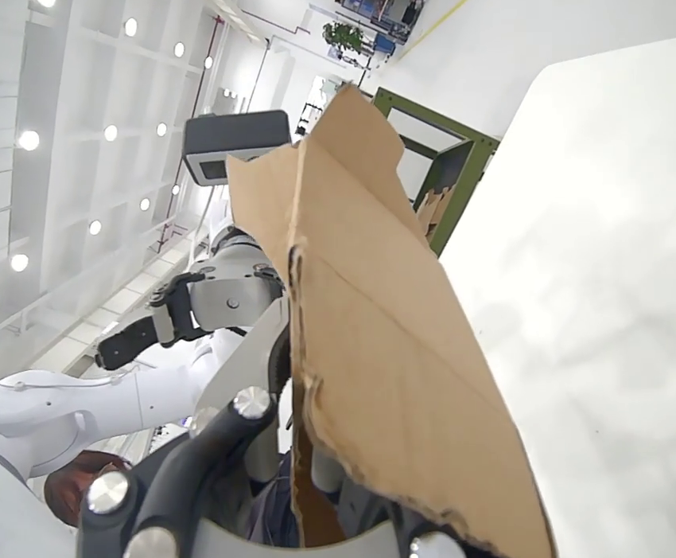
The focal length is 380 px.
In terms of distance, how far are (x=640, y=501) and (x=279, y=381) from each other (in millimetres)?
283

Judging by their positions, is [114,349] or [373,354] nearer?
[373,354]

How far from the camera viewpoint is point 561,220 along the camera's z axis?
0.411 meters

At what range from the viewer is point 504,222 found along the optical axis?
51.2 cm

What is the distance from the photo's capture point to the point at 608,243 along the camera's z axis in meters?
0.342

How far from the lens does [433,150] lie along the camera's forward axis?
1292mm

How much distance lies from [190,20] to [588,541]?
8.131 metres

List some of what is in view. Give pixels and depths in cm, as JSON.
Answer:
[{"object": "carton", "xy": [371, 337], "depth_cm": 7.8}]

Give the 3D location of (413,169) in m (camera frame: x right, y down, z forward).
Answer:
(0.264, -0.395, 1.399)

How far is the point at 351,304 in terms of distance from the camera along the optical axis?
0.265 ft

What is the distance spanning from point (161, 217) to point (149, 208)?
0.338m

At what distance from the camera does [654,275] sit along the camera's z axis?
289mm

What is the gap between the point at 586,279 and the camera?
0.351 m

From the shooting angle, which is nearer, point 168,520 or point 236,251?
point 168,520

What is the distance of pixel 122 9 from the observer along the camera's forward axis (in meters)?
4.759

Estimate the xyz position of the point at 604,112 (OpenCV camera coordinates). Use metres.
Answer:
(0.278, -0.174, 0.403)

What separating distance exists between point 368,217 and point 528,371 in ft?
1.114

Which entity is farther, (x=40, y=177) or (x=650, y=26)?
(x=40, y=177)
